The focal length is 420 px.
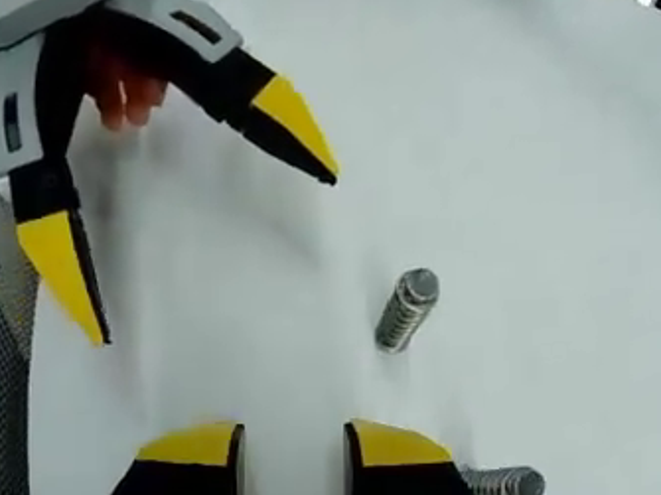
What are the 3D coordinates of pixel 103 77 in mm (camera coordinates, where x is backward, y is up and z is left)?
(-174, 86, 111)

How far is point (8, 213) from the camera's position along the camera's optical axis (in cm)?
19.7

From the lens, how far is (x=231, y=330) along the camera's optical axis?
0.188 meters

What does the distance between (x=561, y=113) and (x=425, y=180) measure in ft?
0.520

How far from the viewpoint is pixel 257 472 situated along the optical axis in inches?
6.09

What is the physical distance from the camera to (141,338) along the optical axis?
7.16 inches

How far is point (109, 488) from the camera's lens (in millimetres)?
143

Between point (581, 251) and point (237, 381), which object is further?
point (581, 251)

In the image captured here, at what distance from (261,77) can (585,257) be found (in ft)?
0.677

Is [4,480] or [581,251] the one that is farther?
[581,251]

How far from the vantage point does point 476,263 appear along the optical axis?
8.43 inches

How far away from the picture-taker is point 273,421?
167 millimetres

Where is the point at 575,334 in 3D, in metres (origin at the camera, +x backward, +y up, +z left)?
(-0.195, -0.046, -0.133)

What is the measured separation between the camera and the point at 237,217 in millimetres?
221

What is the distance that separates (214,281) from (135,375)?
0.200 ft

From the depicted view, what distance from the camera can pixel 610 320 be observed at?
0.200 m

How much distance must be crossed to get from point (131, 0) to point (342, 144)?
0.498 ft

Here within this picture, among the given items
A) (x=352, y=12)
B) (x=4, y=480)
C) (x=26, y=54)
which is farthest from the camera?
(x=352, y=12)

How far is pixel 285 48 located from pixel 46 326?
267 millimetres

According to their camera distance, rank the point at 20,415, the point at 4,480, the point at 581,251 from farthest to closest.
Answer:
the point at 581,251 > the point at 20,415 > the point at 4,480

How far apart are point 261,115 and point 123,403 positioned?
140 millimetres

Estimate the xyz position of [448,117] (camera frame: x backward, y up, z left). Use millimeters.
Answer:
(-274, 90, -84)

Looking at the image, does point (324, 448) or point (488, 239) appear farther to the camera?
point (488, 239)
